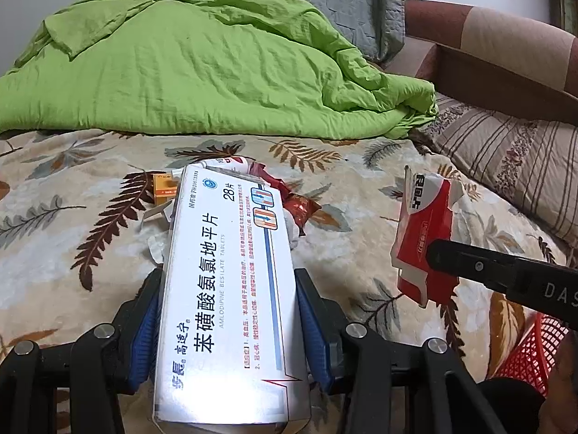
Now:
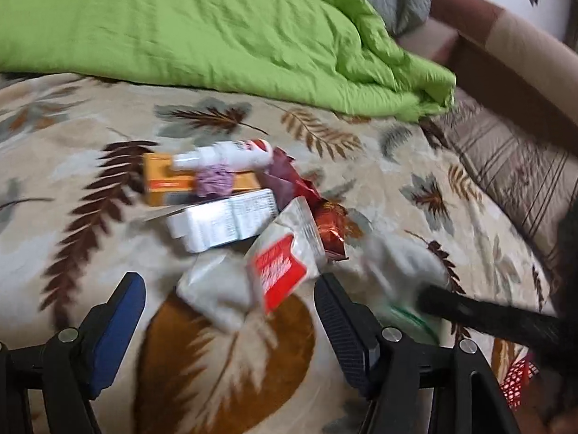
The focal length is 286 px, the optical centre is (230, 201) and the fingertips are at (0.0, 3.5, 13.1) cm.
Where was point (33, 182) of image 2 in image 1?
[71, 197]
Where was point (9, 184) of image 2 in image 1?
[52, 199]
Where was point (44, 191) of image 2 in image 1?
[79, 202]
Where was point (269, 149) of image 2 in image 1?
[249, 163]
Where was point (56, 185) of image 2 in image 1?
[88, 199]
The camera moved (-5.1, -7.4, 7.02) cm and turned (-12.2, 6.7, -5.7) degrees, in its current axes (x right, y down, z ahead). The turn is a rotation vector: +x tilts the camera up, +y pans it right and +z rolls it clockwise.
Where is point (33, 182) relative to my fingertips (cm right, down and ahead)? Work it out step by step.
In image 1: (71, 197)
Lens distortion: large, but it mostly cancels out here
With the camera's turn undone = (71, 197) rotated by (12.2, -6.7, 5.7) degrees = (22, 113)
Parallax in y = 113 - 182 = -69 px
Pixels from centre = 113 - 201 = -88 px
Depth = (focal length × move down - pixels from centre × move ahead) / parallax = (286 × (-7.4) - (-88) × 7.02) / (-69) = (-2116.4 - (-617.76)) / (-69) = -1498.64 / (-69) = 21.7 cm
Right of the camera ≈ -18.2 cm
Down from the camera ≈ -1.7 cm
Offset = (right, down, depth) - fingertips = (-18.2, -1.7, 21.7) - (0.0, 3.5, 13.1) = (-18.2, -5.2, 8.6) cm
Would the fingertips close on that exact spot? no
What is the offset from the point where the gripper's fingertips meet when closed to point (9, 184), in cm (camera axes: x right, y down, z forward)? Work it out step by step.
In image 1: (52, 199)
Lens distortion: large, but it mostly cancels out here
With the camera's turn undone = (52, 199) rotated by (12.2, -6.7, 5.7) degrees = (-1, 112)
Parallax in y = 112 - 184 = -72 px
Pixels from centre = 112 - 201 = -89 px
Depth = (focal length × move down - pixels from centre × move ahead) / parallax = (286 × (-7.4) - (-89) × 7.02) / (-72) = (-2116.4 - (-624.78)) / (-72) = -1491.62 / (-72) = 20.7 cm
Right of the camera ≈ -20.6 cm
Down from the camera ≈ -1.6 cm
Offset = (right, down, depth) - fingertips = (-20.6, -1.6, 20.7) - (0.0, 3.5, 13.1) = (-20.6, -5.1, 7.6) cm
Would the fingertips close on that exact spot? no
